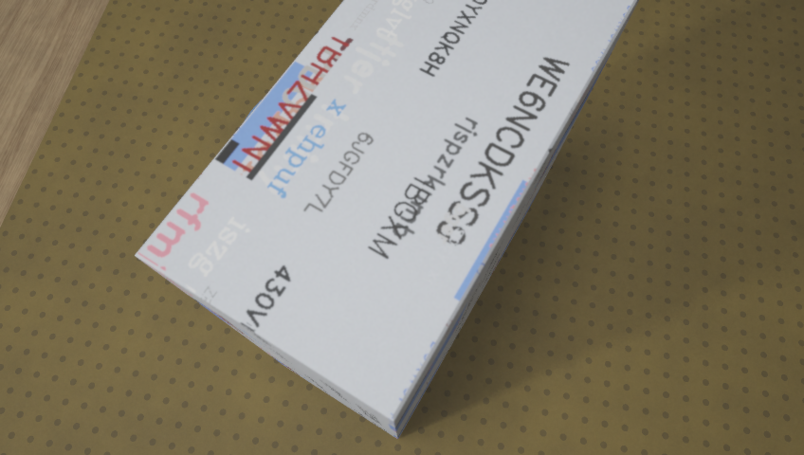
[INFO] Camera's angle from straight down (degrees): 22
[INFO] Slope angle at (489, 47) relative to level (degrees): 0
